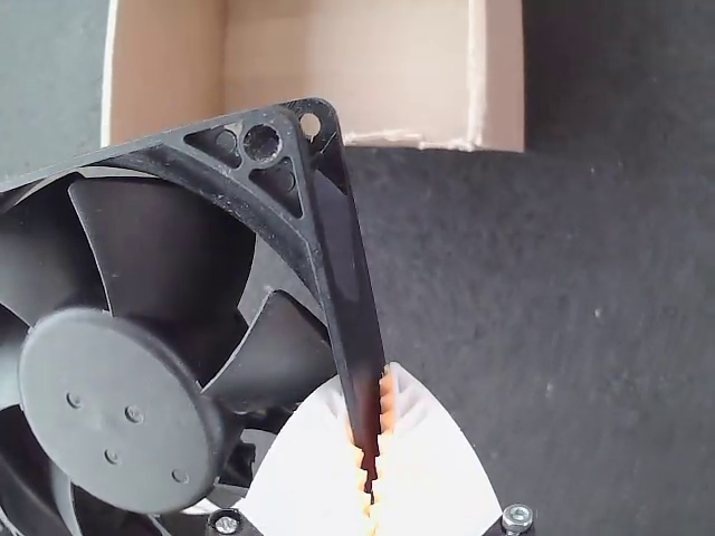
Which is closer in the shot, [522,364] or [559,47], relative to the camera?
[559,47]

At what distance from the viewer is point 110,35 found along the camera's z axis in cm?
23.6

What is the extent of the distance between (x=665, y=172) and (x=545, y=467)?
0.159m

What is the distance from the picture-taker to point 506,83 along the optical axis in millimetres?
222

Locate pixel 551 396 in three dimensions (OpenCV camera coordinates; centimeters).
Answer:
(9.1, 5.7, 28.5)

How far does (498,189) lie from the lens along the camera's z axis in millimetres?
278

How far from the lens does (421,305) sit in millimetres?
304

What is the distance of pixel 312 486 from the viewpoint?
11.0 cm

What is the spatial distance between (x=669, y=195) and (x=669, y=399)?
0.321 feet

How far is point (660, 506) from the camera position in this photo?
0.270m

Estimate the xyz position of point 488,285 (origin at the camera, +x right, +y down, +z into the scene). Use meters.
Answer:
(0.058, 0.002, 0.288)

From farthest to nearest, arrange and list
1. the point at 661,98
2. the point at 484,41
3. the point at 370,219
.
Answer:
the point at 370,219
the point at 661,98
the point at 484,41

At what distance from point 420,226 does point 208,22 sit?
0.529ft

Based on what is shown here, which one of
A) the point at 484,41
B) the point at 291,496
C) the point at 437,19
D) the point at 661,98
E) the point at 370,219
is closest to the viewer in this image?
the point at 291,496

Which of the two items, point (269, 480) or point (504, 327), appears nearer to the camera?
point (269, 480)

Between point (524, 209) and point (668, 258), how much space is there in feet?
0.242

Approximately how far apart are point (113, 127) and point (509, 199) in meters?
0.184

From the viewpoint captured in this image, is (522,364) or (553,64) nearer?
(553,64)

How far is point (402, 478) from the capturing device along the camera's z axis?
0.112 metres

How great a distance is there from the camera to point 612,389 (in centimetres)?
27.2

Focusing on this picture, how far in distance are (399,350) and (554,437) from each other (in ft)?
0.303

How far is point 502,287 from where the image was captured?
0.939 ft

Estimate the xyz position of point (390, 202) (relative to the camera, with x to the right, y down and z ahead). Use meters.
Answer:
(0.012, -0.038, 0.300)
